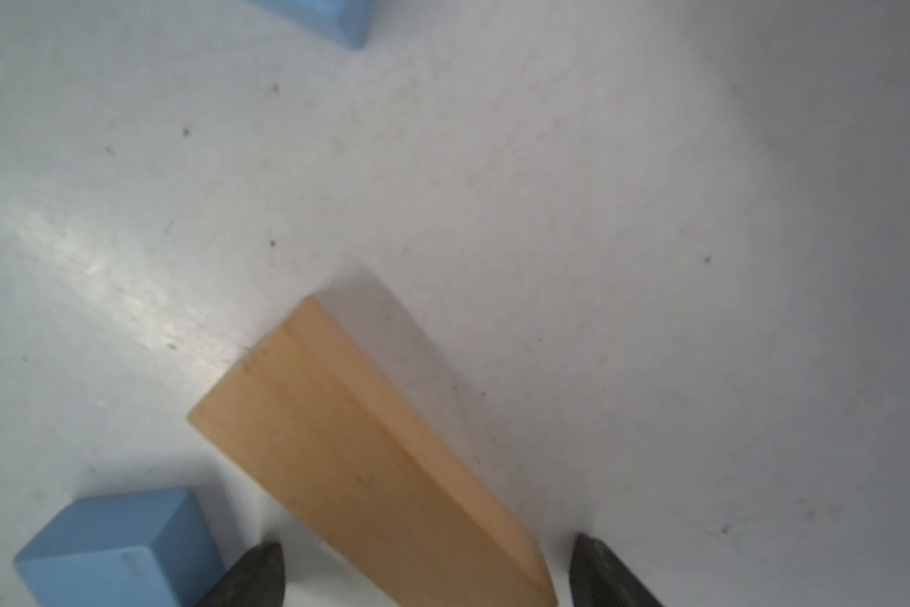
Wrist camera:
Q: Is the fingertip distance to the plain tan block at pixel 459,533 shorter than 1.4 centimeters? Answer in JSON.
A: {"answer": false}
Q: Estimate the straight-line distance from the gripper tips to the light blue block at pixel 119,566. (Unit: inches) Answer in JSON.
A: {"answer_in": 2.5}
